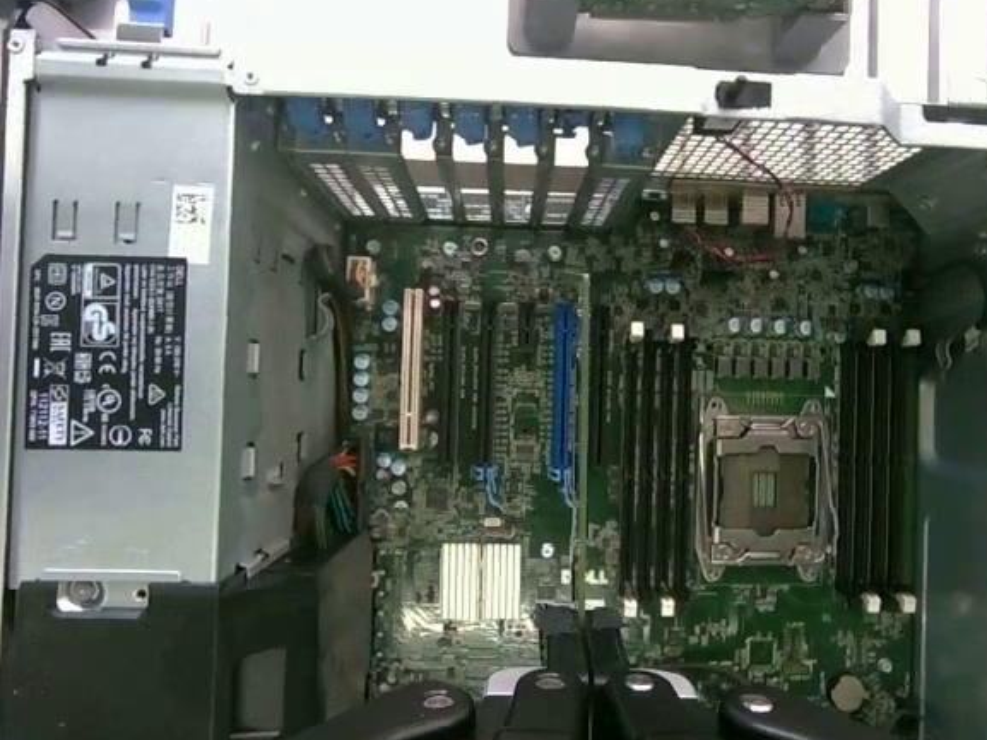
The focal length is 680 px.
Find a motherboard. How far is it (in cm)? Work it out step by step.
Position in the image: (602, 417)
Edges: (359, 457), (898, 460)
Size in the image = √((898 − 359)² + (460 − 457)²) = 539 px
True size ≈ 30.0 cm
Depth = focal length × true size / size in the image = 680 × 30.0 / 539 = 37.8 cm
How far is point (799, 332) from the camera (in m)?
0.38
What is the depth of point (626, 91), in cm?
22.9
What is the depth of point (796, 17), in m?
0.37
